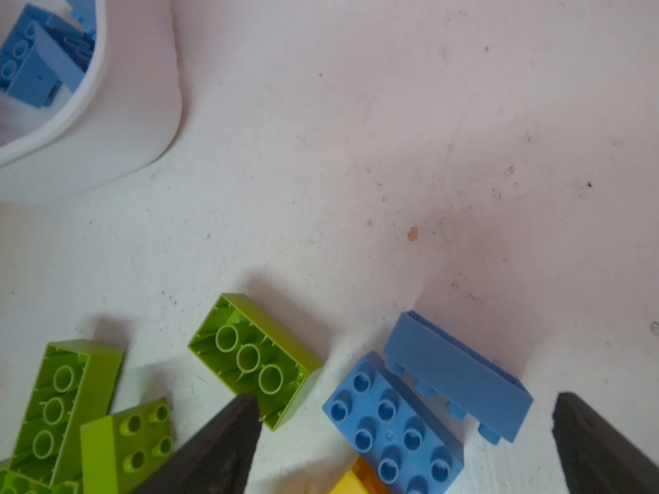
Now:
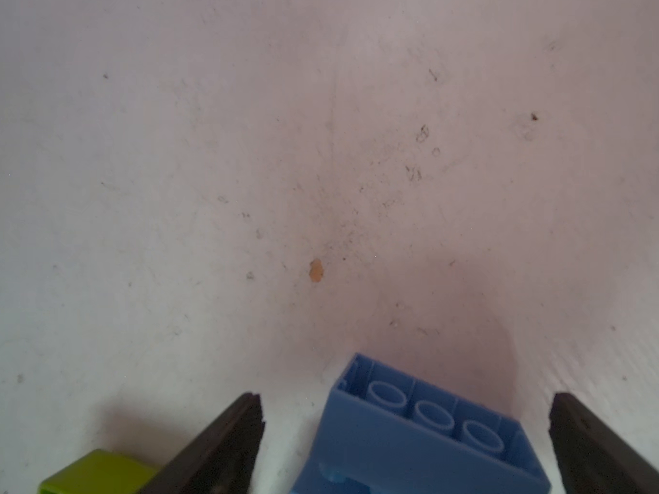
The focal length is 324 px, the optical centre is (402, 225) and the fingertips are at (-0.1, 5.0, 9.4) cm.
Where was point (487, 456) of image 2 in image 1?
[499, 375]
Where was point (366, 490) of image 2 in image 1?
[413, 380]
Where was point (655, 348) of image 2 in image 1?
[635, 368]
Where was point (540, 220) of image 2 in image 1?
[575, 252]
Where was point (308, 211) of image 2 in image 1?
[419, 195]
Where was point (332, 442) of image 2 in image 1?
[397, 344]
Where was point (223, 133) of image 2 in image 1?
[381, 130]
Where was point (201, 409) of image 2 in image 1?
[311, 295]
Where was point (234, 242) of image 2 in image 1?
[366, 198]
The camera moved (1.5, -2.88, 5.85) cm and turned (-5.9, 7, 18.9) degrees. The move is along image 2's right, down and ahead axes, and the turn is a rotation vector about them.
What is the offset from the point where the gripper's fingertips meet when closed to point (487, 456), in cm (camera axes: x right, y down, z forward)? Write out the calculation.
Same point in image 1: (499, 375)
Lens distortion: small
Corrected for the turn = (499, 375) rotated by (5.9, -7, -18.9) degrees = (490, 302)
Disparity in y = 302 - 456 = -154 px
Pixels from centre = 302 - 225 = 77 px
Depth = (focal length * move down - pixels from centre * move ahead) / disparity = (324 * (-2.88) - 77 * 5.85) / (-154) = (-933.12 - 450.45) / (-154) = -1383.57 / (-154) = 9.0 cm
Right of the camera ~ 2.4 cm
Down from the camera ~ 6.0 cm
From the fingertips = (right, down, depth) - fingertips = (2.4, 6.0, 9.0) - (-0.1, 5.0, 9.4) = (2.5, 1.0, -0.4) cm
Between the fingers? maybe
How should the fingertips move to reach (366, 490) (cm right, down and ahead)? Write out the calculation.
Same point in image 1: (413, 380)
Lens distortion: small
Corrected for the turn = (413, 380) rotated by (5.9, -7, -18.9) degrees = (417, 336)
Disparity in y = 336 - 490 = -154 px
Pixels from centre = 336 - 225 = 111 px
Depth = (focal length * move down - pixels from centre * move ahead) / disparity = (324 * (-2.88) - 111 * 5.85) / (-154) = (-933.12 - 649.35) / (-154) = -1582.47 / (-154) = 10.3 cm
Right of the camera ~ -1.1 cm
Down from the camera ~ 7.9 cm
From the fingertips = (right, down, depth) - fingertips = (-1.1, 7.9, 10.3) - (-0.1, 5.0, 9.4) = (-1.0, 2.9, 0.9) cm
Between the fingers? no
